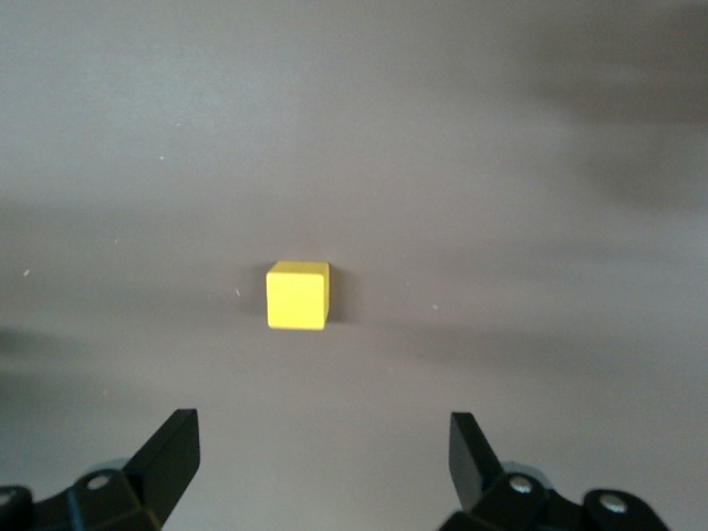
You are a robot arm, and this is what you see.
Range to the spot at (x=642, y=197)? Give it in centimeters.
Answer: 38.0 cm
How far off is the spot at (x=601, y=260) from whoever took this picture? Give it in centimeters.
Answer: 39.6 cm
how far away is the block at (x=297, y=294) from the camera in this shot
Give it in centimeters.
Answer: 37.0 cm
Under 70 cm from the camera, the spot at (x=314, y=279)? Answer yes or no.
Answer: Yes
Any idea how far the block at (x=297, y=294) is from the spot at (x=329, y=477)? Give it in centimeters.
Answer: 23.7 cm
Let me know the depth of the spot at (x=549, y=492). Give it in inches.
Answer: 4.0 in
